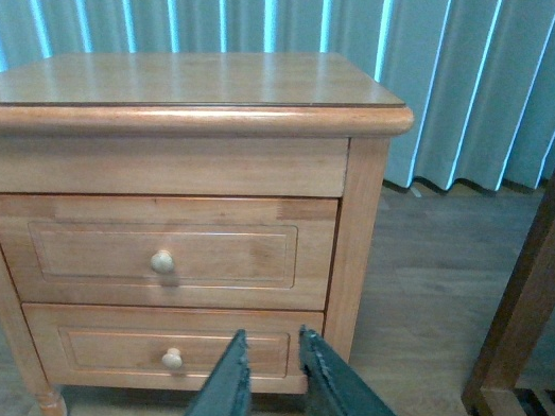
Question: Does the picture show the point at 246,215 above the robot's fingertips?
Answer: yes

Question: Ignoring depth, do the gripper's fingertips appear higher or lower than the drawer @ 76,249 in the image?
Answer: lower

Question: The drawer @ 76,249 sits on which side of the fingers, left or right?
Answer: left

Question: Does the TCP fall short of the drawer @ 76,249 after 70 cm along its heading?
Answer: no

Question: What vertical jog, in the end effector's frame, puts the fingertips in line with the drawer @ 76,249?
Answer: down: 17.2 cm

